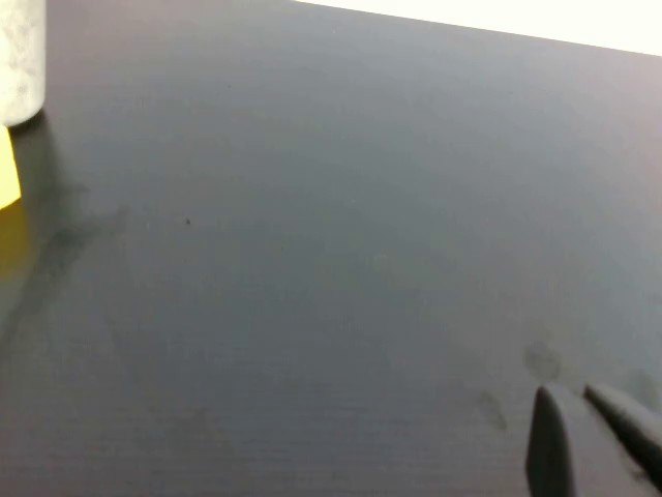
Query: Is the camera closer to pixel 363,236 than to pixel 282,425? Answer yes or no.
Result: no
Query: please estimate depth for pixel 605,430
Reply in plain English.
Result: 0.10m from the camera.
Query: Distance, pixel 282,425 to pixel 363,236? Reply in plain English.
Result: The distance is about 0.12m.
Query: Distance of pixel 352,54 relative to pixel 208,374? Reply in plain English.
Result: I get 0.33m.
